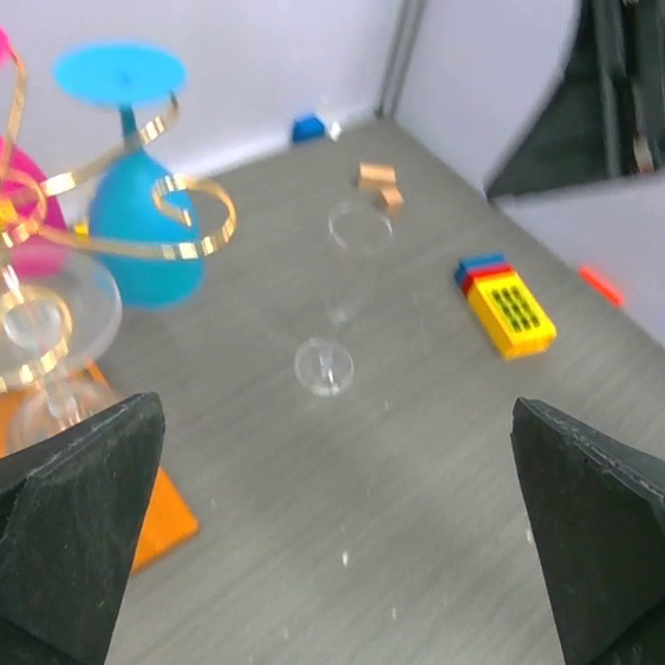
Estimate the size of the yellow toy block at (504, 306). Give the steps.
Physical size: about 10.9 cm
Edges: (485, 279), (537, 353)
Size in pixels = sqrt((537 - 485)^2 + (353 - 279)^2) = 90 px
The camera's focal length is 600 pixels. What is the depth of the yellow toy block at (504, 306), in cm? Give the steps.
Distance = focal length * physical size / size in pixels = 600 * 10.9 / 90 = 72.7 cm
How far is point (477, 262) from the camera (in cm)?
75.9
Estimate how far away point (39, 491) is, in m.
0.09
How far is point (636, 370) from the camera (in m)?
0.74
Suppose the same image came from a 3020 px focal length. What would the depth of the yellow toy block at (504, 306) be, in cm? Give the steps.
Distance = focal length * physical size / size in pixels = 3020 * 10.9 / 90 = 365.8 cm
